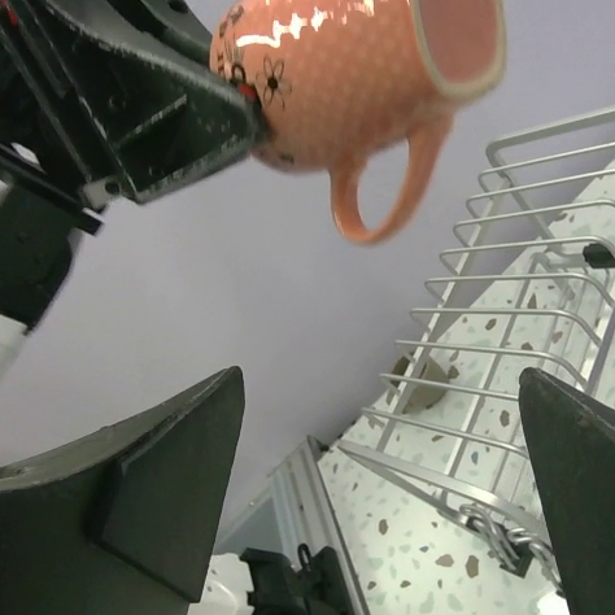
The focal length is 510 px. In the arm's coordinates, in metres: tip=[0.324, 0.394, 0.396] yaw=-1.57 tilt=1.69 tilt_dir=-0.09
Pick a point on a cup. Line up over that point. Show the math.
Cup: pixel (353, 78)
Where the gripper would land: right of the image
Gap right in the image ≈ 0.036 m, after correcting for the viewing angle (in raw pixels, the point is left of the landing spot)
Gap up in the image ≈ 0.059 m
Image right, in the arm's axes = (cos(yaw), sin(yaw)) = (cos(-1.57), sin(-1.57)) = (0.001, -1.000)
Image up, in the arm's axes = (-sin(yaw), cos(yaw)) = (1.000, 0.001)
Move = gap right * image right + gap up * image up = 0.036 * (0.001, -1.000) + 0.059 * (1.000, 0.001) = (0.059, -0.036) m
New position = tip + move = (0.324, 0.394) + (0.059, -0.036) = (0.383, 0.358) m
Distance to move = sqrt(0.059^2 + (-0.036)^2) = 0.069 m
Already lined up (within 0.02 m)? 0.069 >= 0.02, so no
